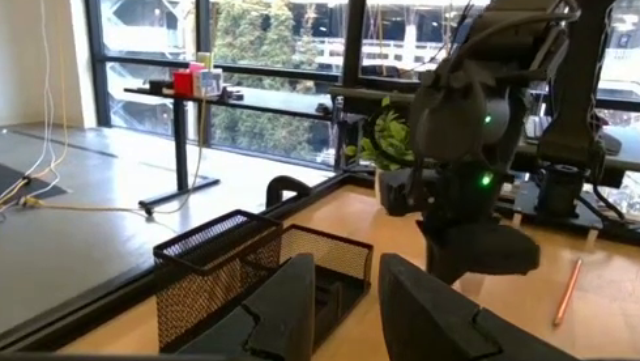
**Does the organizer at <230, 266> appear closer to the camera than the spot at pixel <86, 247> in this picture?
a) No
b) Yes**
b

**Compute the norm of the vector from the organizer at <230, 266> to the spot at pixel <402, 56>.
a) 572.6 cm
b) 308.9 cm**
b

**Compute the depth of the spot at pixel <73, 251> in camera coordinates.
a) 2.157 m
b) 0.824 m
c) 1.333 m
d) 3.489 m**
a

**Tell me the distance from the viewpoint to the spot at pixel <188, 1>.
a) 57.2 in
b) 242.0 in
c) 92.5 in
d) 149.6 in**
d

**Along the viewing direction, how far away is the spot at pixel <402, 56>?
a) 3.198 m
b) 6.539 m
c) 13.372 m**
a

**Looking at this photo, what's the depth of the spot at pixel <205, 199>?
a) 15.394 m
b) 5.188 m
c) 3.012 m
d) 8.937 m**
c

